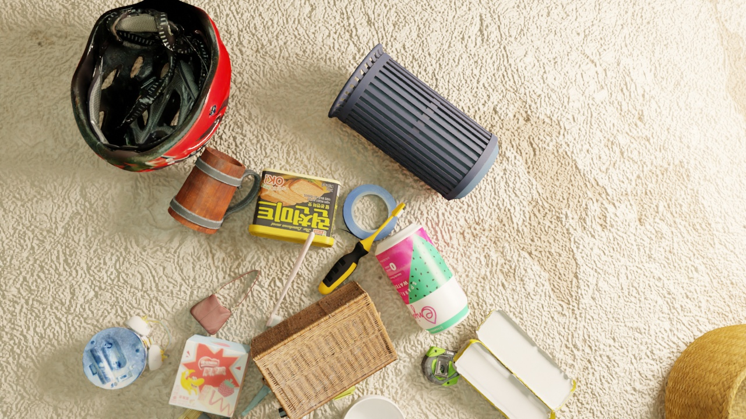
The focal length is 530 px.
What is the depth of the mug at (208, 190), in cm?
82.6
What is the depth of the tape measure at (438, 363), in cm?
86.3
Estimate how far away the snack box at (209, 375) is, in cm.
79.7
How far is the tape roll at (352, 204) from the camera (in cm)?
88.5
